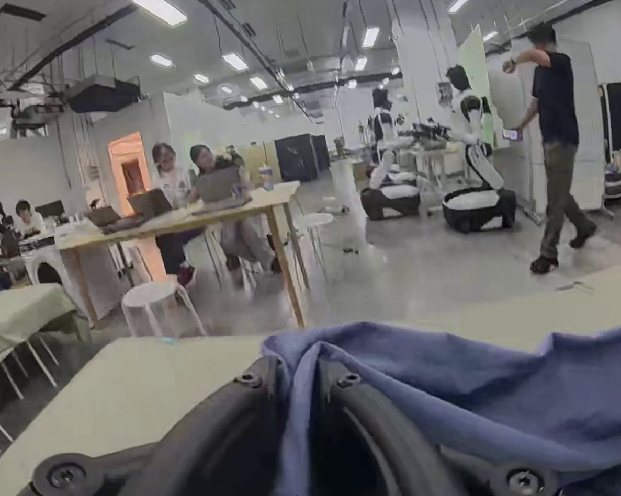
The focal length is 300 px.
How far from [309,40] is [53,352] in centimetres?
872.8

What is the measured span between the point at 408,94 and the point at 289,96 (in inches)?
147.43

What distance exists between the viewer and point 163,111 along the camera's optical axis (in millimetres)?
5632

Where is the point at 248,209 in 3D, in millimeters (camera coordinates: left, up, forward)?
(307, 191, 1439)

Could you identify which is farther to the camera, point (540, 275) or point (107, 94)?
point (107, 94)

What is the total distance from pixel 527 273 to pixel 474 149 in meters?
1.27

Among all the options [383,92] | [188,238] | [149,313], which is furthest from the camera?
[383,92]

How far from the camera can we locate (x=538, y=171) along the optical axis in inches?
89.35

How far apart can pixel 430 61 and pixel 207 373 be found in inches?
229.96

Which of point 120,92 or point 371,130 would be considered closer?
point 371,130

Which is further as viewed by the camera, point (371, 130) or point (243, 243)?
point (371, 130)

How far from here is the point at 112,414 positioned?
0.55m

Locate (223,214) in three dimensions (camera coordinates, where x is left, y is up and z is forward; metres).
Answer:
(0.437, 0.168, 1.449)

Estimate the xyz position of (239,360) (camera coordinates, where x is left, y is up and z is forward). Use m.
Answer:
(0.184, -0.298, 0.736)

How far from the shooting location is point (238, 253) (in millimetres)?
2408

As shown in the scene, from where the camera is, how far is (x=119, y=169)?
623.9cm

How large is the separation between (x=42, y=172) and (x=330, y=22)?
823.4 cm

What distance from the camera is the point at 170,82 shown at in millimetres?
6987

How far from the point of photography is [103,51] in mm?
5063

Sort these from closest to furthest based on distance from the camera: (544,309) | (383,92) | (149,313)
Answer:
(544,309), (149,313), (383,92)

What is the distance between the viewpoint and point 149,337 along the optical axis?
0.89 meters

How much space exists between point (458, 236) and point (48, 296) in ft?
10.26

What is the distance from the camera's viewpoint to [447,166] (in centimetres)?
330.3
